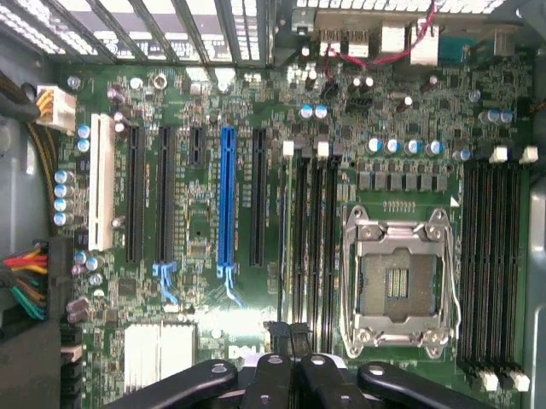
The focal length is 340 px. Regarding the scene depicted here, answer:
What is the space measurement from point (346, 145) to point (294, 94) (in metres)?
0.049

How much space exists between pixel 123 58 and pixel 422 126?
0.204 meters

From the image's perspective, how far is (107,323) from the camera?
22.4 cm

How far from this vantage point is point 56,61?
222 millimetres

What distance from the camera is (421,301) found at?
0.227m

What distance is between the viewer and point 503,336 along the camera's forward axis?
0.228 m

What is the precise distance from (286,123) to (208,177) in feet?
0.210

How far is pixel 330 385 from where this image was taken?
0.084 m

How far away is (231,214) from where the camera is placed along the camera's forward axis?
22.1cm

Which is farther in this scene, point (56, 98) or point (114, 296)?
point (114, 296)

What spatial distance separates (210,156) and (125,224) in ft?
0.233

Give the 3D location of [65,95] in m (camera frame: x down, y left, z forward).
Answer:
(-0.072, 0.131, 0.211)

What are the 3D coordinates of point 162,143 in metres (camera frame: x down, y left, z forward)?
(-0.042, 0.071, 0.216)

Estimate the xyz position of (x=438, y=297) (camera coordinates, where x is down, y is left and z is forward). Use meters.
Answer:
(0.061, -0.113, 0.227)

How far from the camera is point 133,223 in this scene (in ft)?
0.713

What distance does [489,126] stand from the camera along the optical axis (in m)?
0.229

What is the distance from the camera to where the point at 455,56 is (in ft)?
0.732

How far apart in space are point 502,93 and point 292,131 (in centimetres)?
14.8

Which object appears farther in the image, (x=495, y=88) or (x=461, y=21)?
(x=495, y=88)

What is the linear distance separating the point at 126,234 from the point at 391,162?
0.598 feet
